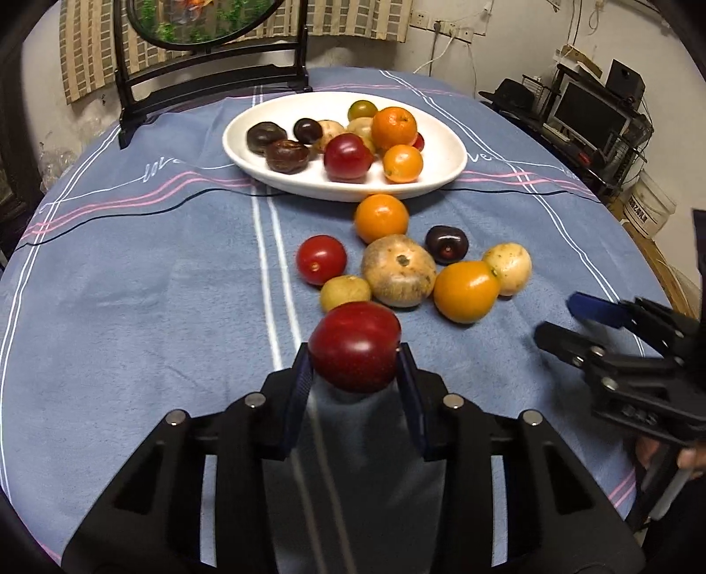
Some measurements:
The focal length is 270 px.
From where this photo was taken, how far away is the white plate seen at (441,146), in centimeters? approx. 27.7cm
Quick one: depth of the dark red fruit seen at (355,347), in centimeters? approx. 9.8cm
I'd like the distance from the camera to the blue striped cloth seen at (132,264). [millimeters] approx. 158mm
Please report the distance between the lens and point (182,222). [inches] approx. 7.4in
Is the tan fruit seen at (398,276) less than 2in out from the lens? nope
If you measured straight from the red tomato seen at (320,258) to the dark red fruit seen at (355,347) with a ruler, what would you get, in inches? approx. 2.7in
